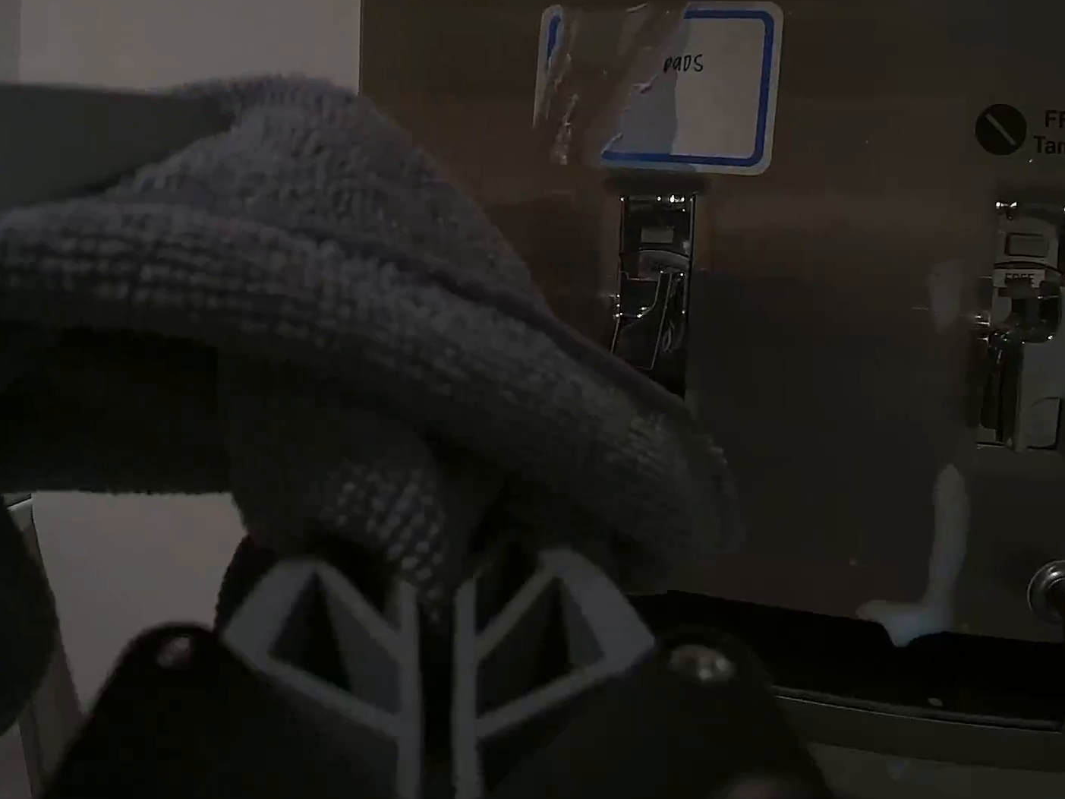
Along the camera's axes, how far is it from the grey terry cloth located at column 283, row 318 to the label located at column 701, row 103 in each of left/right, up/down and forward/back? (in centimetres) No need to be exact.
Right by 11 centimeters, then up by 7 centimeters, then forward by 16 centimeters
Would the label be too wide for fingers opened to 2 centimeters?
Yes
